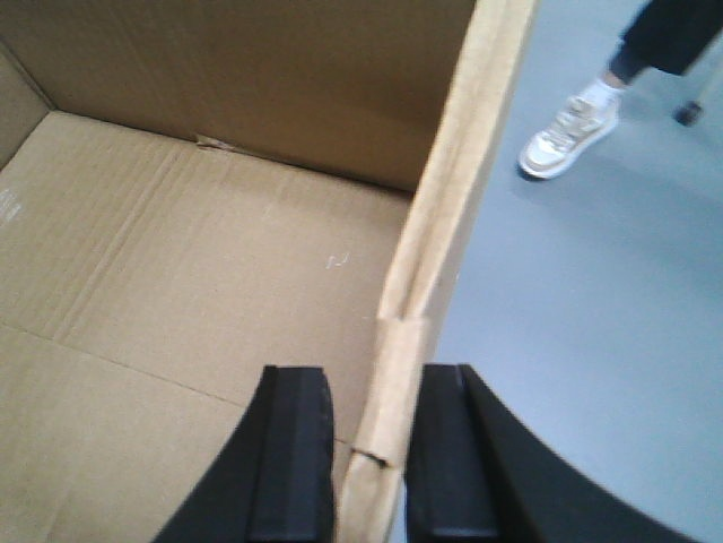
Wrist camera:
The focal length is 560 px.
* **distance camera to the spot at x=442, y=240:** 4.3 inches
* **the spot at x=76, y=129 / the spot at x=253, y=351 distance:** 8.1 inches
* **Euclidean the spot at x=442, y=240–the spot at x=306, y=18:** 6.5 inches
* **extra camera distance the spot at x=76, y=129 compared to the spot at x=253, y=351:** 3.0 inches
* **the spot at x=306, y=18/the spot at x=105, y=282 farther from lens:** the spot at x=105, y=282
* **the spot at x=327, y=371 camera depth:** 11.7 inches
